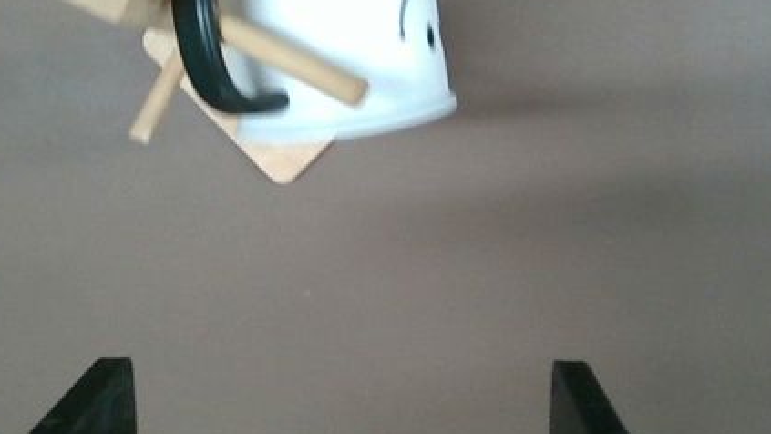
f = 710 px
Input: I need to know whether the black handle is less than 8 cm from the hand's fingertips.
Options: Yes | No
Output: No
